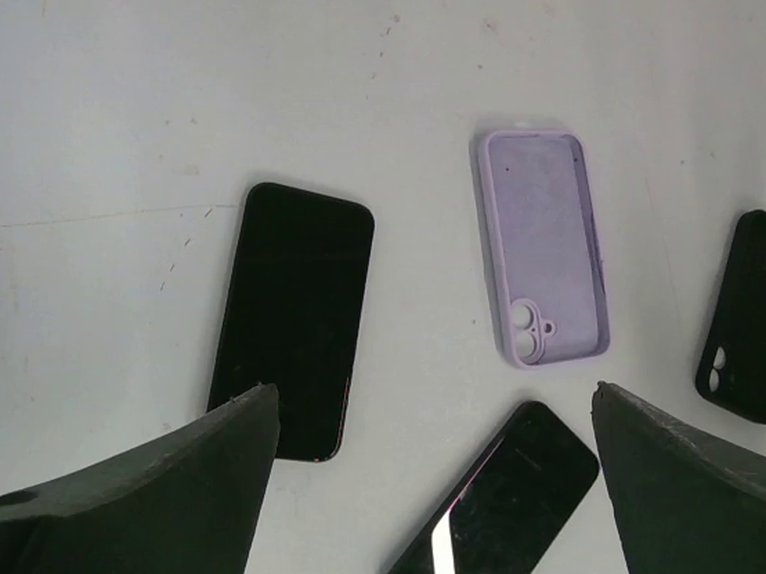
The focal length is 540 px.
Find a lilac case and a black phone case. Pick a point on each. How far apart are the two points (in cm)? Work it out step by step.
Lilac case: at (534, 176), depth ≈ 35.0 cm
Black phone case: at (761, 314), depth ≈ 39.1 cm
Gap in the image plane ≈ 19.7 cm
Depth gap = 39.1 − 35.0 = 4.1 cm
Total distance = √(gap in the image plane² + depth gap²) = √(19.7² + 4.1²) = 20.1 cm
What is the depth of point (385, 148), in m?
0.32
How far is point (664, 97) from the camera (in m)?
0.39
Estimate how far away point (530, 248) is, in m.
0.34
